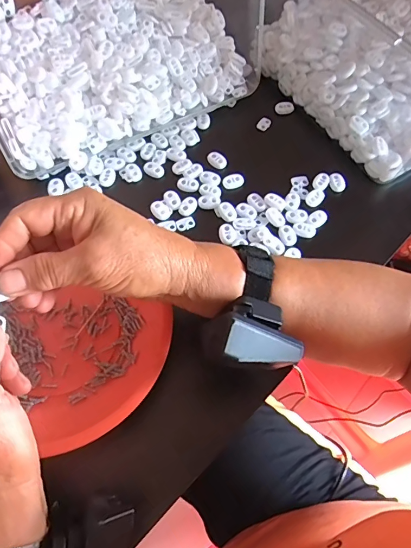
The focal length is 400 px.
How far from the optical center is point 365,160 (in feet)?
1.425

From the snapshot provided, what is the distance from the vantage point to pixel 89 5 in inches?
16.95

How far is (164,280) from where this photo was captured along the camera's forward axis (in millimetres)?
259

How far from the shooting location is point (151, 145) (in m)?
0.442

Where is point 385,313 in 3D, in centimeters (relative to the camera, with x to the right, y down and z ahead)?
(13.2, 2.9, 29.4)

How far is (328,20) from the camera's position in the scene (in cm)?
47.1

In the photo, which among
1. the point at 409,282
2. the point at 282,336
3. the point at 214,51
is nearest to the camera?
the point at 282,336

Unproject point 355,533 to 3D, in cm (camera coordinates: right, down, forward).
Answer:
(9.0, 15.6, 24.1)

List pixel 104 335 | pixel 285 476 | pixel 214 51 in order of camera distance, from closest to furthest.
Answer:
pixel 104 335
pixel 285 476
pixel 214 51

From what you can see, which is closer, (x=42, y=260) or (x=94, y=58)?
(x=42, y=260)

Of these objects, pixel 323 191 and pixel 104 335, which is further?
pixel 323 191

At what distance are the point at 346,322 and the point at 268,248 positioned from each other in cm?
12.0

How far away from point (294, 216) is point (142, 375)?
0.711ft

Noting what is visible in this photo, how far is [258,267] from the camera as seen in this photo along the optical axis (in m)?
0.282

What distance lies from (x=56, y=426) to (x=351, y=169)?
1.275ft

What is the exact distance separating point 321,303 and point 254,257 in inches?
2.37

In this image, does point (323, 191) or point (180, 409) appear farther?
point (323, 191)

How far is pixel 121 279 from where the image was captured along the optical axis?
0.811 feet

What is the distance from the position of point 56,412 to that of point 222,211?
235 mm

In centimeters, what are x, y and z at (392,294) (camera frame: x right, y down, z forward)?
(13.9, 1.5, 29.8)

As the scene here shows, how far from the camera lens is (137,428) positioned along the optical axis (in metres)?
0.363

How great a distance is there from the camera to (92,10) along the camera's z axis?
0.431 m

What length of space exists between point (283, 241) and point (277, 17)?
0.298 m
